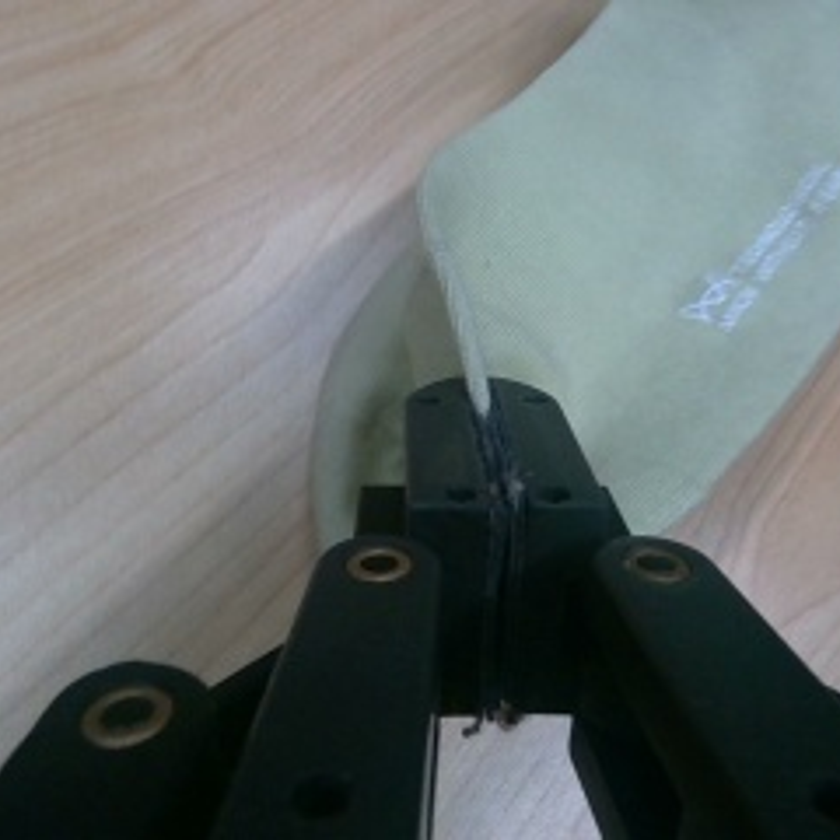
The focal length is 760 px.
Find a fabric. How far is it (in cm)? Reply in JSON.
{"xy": [642, 264], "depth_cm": 16.0}
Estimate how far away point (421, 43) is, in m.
0.202
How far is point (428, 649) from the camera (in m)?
0.062
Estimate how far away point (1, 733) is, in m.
0.118
